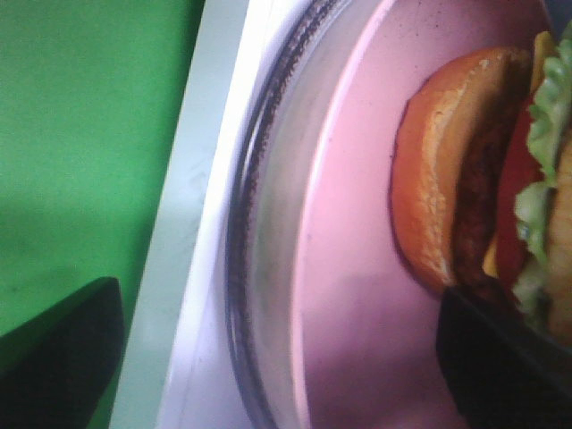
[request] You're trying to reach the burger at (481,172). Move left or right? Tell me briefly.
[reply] Relative to the end effector, the burger at (481,172) falls on the right.
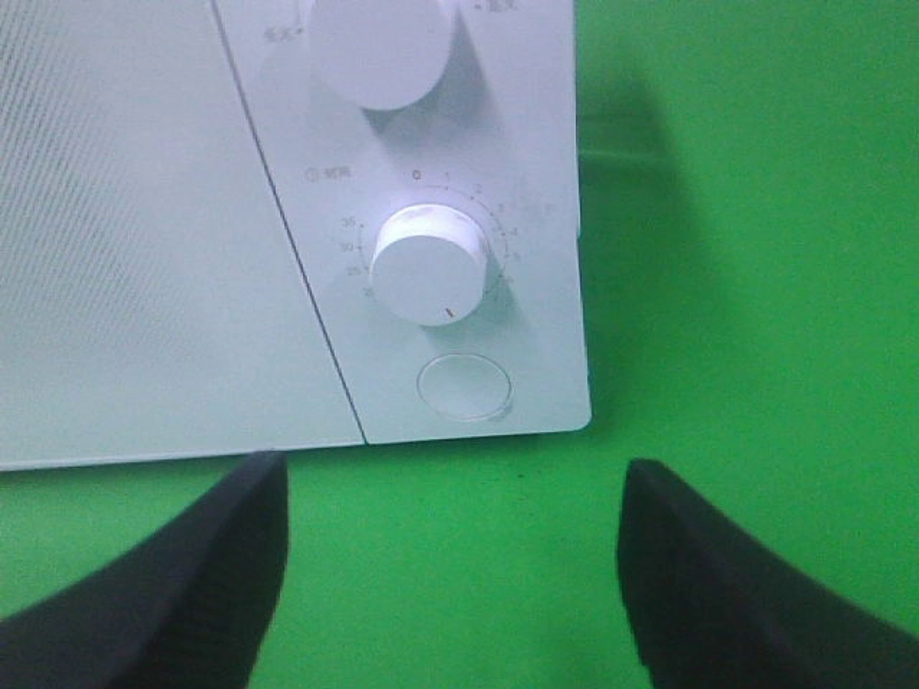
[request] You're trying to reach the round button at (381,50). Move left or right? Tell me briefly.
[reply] Relative to the end effector, the round button at (381,50) falls on the left.
